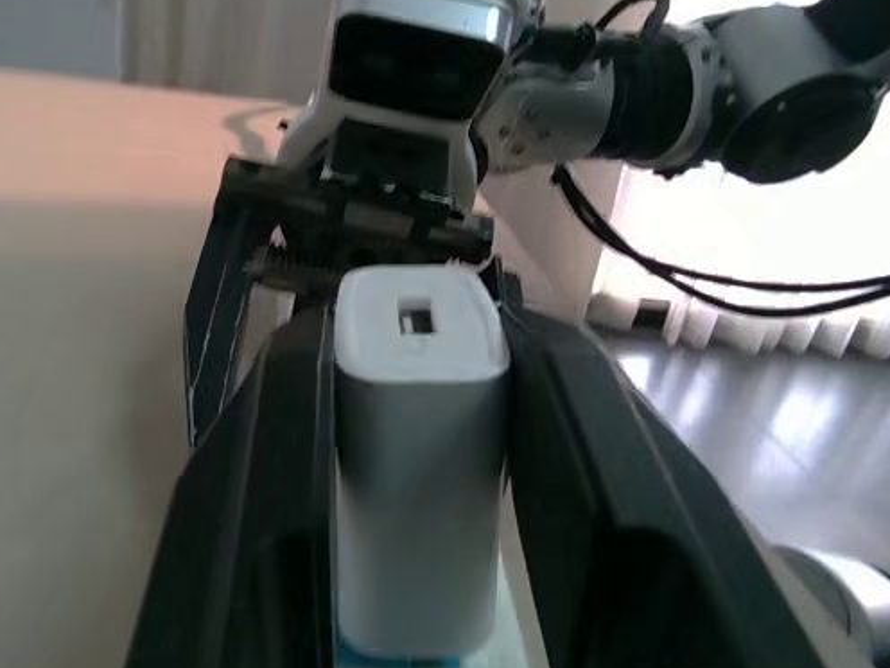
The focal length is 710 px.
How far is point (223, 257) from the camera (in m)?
0.188
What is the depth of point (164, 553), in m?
0.061
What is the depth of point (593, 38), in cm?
27.6
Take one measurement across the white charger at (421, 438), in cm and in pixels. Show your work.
Physical size: about 5.5 cm
Opposite edges: (421, 266), (421, 656)
Size in pixels = 656 - 266 = 390 px
